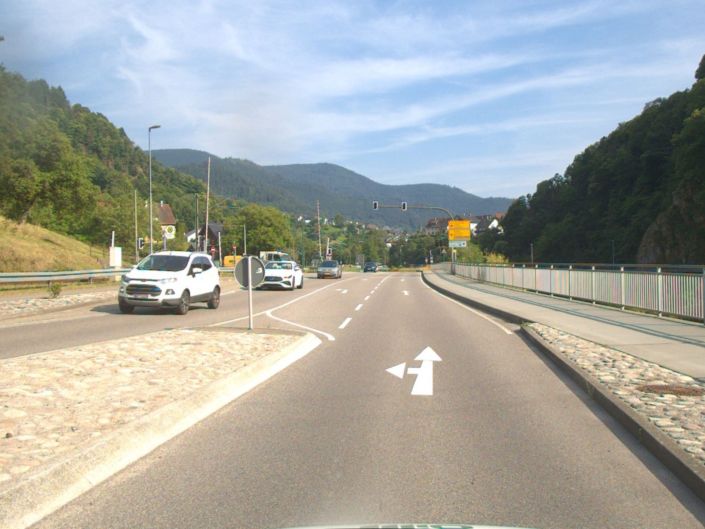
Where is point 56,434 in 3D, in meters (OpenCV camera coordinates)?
(-2.17, 1.19, 5.32)

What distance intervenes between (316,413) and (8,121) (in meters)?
49.9

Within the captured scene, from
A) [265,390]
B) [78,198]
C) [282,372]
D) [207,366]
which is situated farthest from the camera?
[78,198]

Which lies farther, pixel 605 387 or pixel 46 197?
pixel 46 197

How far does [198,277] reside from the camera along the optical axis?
2016 centimetres

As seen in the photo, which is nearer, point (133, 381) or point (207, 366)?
point (133, 381)

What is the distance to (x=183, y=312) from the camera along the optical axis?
1952 centimetres

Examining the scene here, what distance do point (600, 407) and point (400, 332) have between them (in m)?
7.79

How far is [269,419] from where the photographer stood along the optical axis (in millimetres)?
6805

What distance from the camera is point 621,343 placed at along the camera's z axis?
39.2ft

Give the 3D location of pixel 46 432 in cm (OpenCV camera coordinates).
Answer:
(-232, 121, 550)

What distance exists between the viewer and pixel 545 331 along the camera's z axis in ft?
46.2

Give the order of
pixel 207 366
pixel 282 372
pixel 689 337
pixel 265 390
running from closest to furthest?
1. pixel 265 390
2. pixel 207 366
3. pixel 282 372
4. pixel 689 337

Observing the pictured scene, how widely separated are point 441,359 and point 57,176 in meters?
51.5

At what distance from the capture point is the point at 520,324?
1721 cm

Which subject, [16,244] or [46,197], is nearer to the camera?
[16,244]

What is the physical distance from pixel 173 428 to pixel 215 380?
5.83 feet

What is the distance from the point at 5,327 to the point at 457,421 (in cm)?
1141

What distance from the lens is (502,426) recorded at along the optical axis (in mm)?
6627

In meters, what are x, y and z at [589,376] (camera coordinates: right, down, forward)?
(2.97, 1.34, 8.85)

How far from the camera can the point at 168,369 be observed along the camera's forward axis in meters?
8.63

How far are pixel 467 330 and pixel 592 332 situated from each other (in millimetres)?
2986

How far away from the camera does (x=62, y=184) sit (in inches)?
2208
